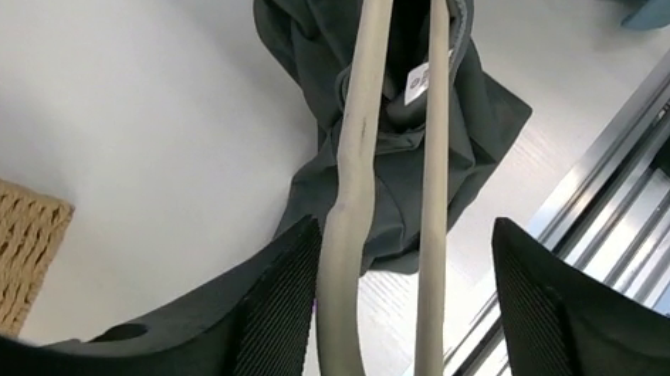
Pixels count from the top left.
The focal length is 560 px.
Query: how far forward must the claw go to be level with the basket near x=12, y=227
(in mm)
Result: 113
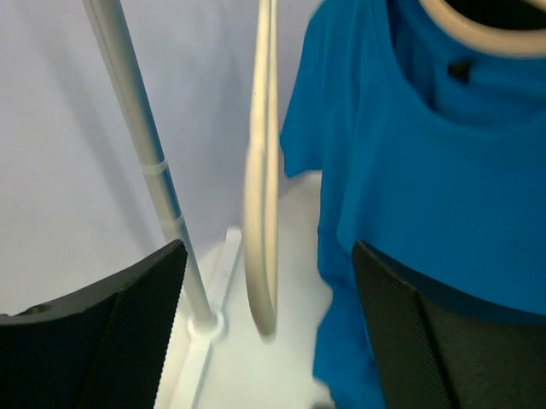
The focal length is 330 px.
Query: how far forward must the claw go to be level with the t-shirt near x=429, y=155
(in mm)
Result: 110
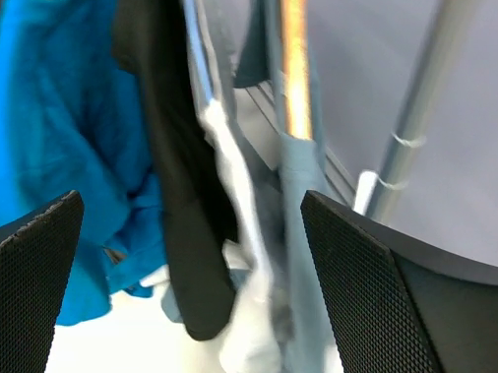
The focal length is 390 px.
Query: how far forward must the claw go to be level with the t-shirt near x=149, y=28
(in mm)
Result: 138
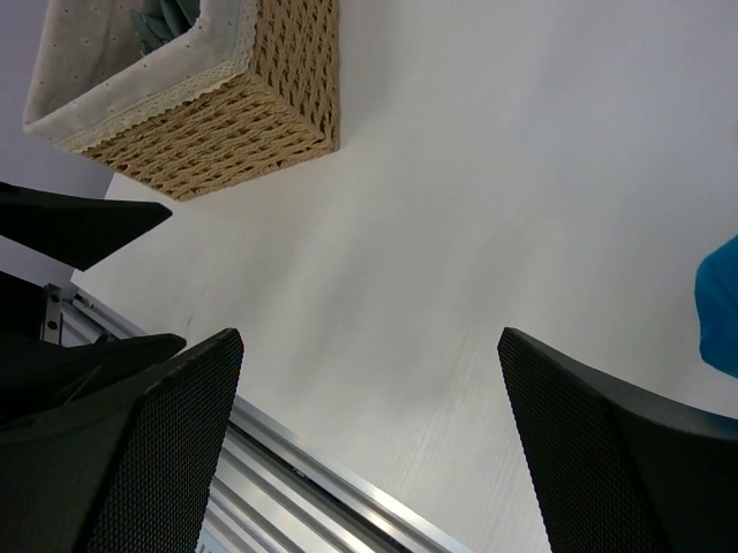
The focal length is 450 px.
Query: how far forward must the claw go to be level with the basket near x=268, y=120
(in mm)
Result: 308
